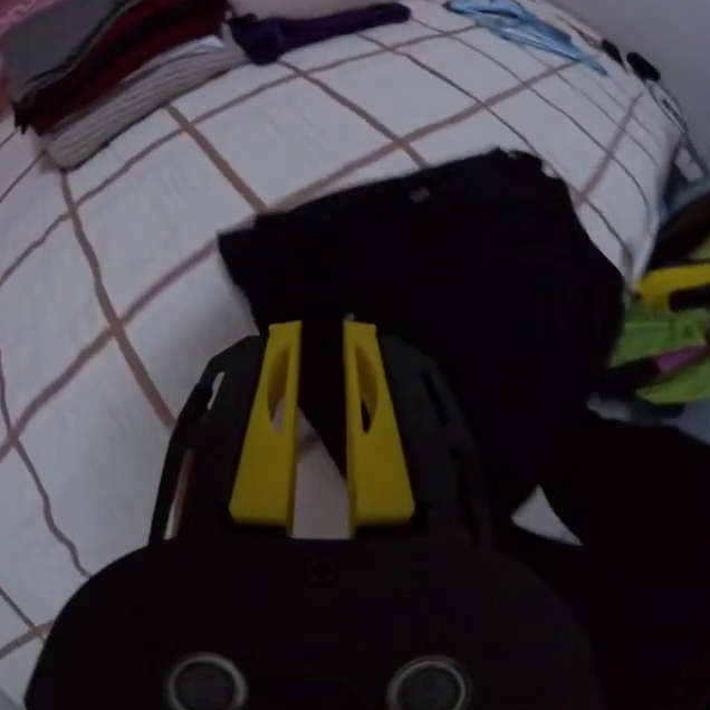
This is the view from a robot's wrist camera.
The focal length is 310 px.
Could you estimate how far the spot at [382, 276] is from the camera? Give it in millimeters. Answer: 300mm.
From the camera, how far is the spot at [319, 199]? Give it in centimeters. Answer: 30.9cm.
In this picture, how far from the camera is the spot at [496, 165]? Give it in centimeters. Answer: 36.5cm.
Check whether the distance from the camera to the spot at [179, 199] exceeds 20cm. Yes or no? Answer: Yes.
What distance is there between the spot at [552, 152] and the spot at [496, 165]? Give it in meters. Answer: 0.176m.
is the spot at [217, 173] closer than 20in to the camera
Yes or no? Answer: Yes.
